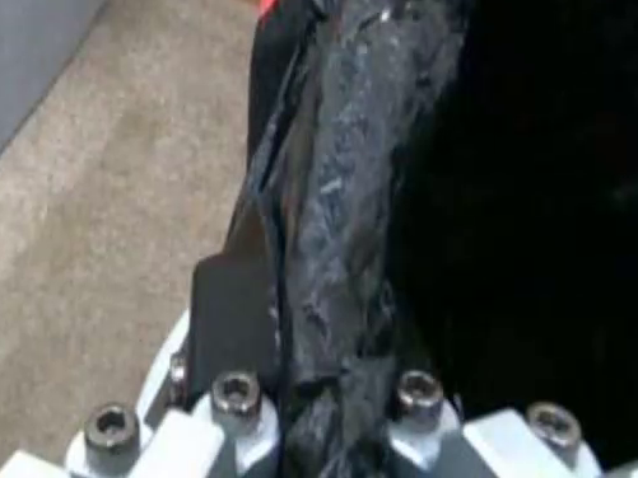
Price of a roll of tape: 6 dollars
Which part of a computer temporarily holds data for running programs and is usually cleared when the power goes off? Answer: RAM
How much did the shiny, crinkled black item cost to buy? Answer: I can't tell its cost from the photo.
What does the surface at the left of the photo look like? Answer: Speckled beige-brown, like carpet
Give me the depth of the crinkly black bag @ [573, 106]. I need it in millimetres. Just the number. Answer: 186
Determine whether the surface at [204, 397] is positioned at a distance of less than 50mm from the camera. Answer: no
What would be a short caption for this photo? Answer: Gripper close to crinkly black material
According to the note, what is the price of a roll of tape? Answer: The roll of tape costs 6 dollars.
